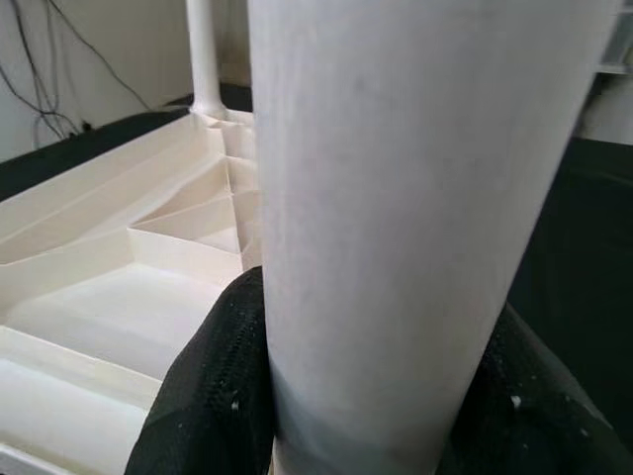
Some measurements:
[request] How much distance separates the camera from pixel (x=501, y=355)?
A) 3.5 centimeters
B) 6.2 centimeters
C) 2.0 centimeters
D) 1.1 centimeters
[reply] B)
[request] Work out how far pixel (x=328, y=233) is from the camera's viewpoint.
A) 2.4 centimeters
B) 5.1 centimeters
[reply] B)
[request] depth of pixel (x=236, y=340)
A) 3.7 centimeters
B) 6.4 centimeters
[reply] B)
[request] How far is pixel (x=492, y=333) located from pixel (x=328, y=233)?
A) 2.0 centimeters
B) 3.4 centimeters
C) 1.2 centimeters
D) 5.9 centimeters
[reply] B)
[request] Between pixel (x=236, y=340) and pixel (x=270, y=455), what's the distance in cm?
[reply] 2.2 centimeters.
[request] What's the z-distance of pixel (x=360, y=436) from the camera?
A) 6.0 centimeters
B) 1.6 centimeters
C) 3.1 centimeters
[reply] A)
